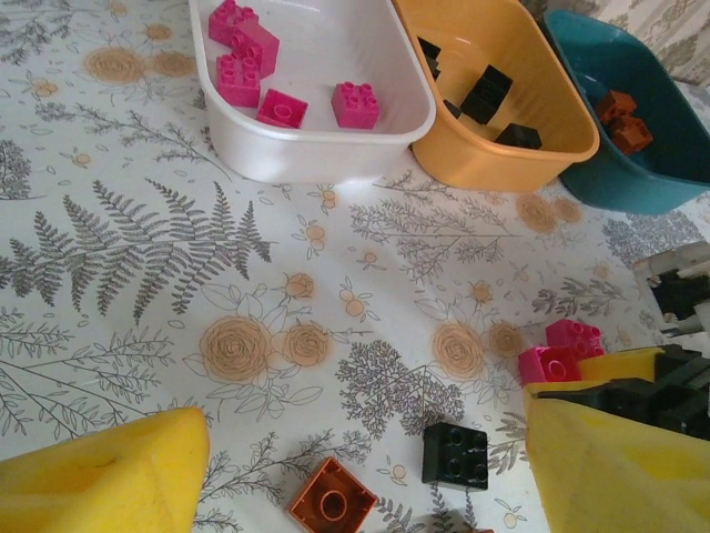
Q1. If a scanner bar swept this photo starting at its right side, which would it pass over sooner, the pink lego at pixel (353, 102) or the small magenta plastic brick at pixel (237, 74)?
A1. The pink lego

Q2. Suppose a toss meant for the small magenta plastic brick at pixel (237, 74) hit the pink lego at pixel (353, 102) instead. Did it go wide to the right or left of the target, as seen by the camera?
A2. Right

